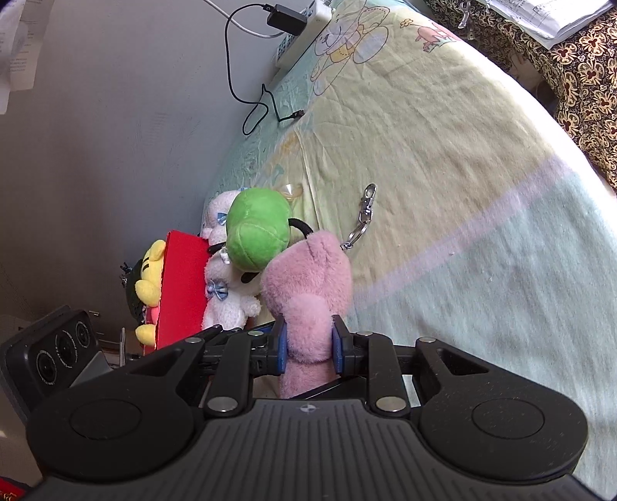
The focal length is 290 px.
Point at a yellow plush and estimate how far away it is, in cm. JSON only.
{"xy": [149, 270], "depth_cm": 36.6}
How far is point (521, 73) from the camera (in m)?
0.520
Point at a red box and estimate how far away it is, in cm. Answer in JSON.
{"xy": [181, 293], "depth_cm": 37.0}
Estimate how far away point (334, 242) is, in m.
0.169
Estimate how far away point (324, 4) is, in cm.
39.8
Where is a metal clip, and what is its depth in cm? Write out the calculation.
Pixel: (364, 210)
Endpoints: (349, 249), (376, 185)
Size in pixels = sqrt((376 - 349)^2 + (249 - 185)^2) = 69 px
True size: about 6.0 cm
Distance from the camera = focal length * true size / size in pixels = 290 * 6.0 / 69 = 25.2 cm
